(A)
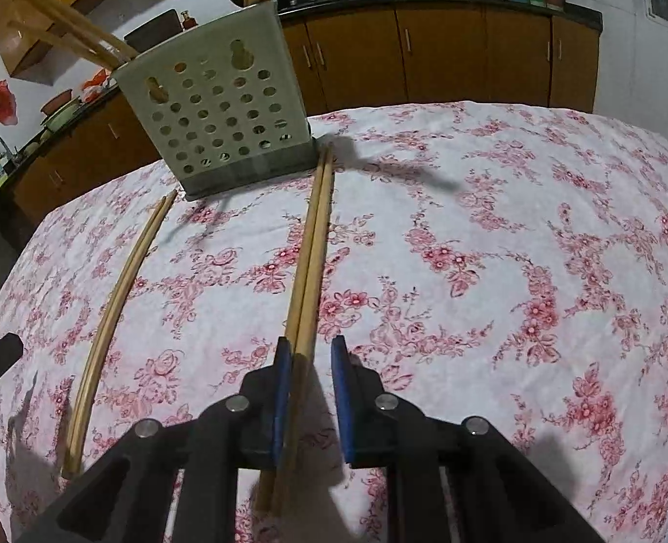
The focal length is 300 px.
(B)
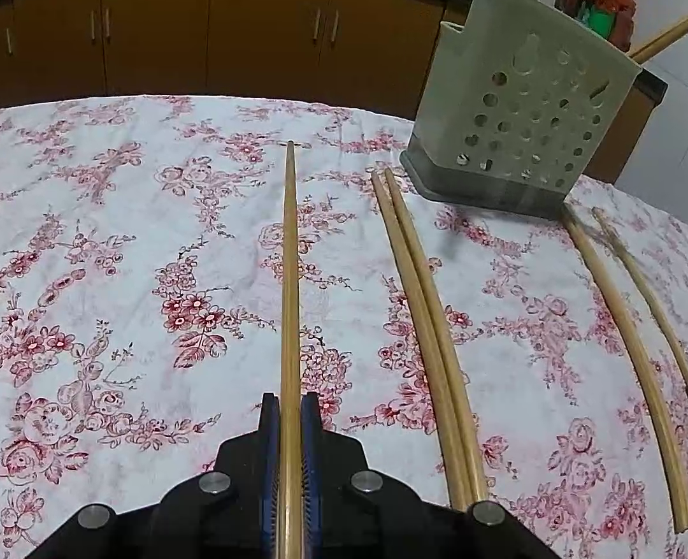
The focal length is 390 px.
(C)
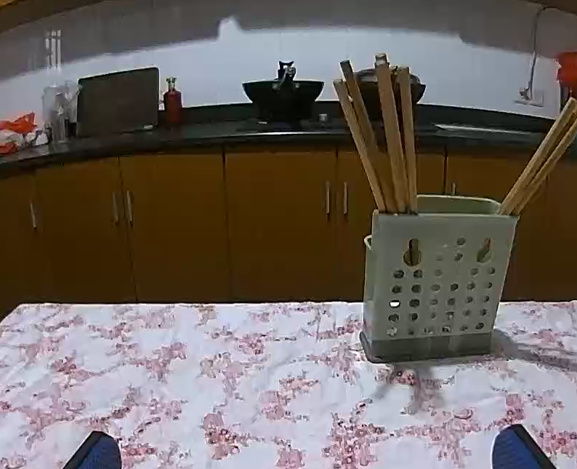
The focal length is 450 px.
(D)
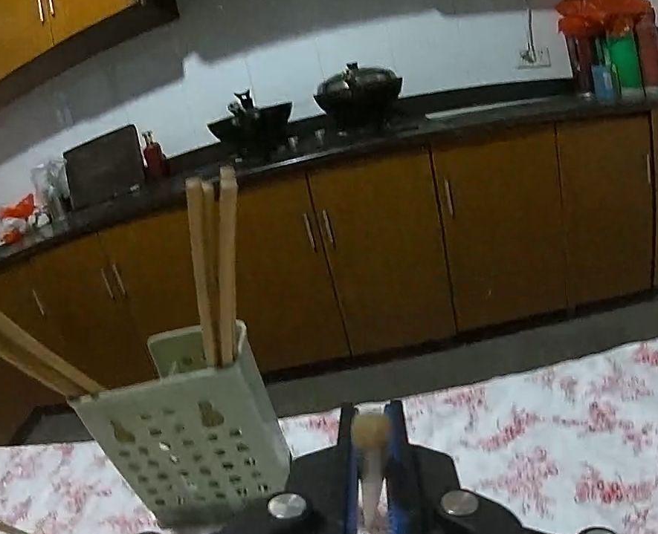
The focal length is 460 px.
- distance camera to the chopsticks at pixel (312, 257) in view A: 17.5 centimetres
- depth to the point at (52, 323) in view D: 160.7 centimetres
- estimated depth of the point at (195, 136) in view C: 152.7 centimetres
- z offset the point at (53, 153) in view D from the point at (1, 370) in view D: 32.2 centimetres
